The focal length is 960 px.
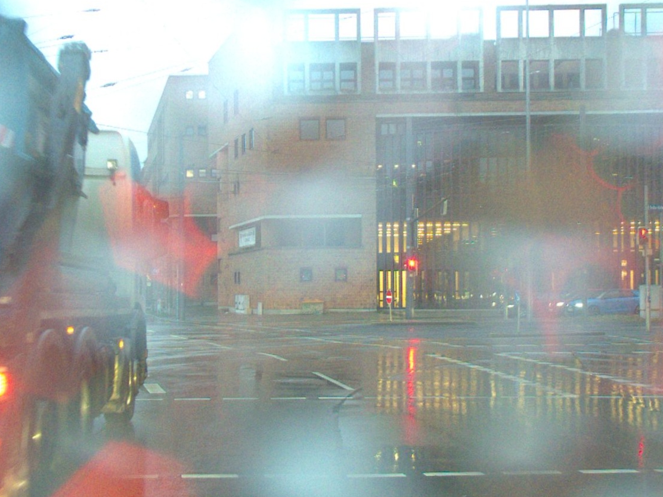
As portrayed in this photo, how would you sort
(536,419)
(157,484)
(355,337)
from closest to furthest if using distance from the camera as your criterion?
(157,484) < (355,337) < (536,419)

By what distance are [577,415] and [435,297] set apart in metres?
24.1

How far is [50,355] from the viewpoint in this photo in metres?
6.36

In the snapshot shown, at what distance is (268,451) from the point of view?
911 cm

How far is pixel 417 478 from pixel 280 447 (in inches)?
67.9

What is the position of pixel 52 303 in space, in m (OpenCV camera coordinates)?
(-1.78, 0.33, 6.04)

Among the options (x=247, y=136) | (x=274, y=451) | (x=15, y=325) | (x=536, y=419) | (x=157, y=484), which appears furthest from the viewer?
(x=247, y=136)

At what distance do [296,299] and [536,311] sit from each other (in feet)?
87.2

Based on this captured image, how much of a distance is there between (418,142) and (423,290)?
963 centimetres

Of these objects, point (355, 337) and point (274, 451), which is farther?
point (355, 337)

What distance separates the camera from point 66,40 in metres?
6.40

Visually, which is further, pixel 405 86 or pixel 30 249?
pixel 405 86

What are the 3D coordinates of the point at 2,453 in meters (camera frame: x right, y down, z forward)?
(-1.73, 1.03, 4.95)

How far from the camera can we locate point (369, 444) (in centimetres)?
973

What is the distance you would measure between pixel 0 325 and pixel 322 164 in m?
61.3

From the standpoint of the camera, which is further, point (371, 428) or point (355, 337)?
point (355, 337)

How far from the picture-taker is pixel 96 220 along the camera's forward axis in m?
10.3

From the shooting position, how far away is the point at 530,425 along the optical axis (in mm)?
42308

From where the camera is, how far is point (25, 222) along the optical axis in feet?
19.8

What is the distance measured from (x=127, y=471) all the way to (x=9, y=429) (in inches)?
116

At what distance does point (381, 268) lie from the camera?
220 ft

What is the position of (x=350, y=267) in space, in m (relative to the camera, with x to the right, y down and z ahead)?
(1.34, 1.30, 66.83)

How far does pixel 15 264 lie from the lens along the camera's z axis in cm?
608
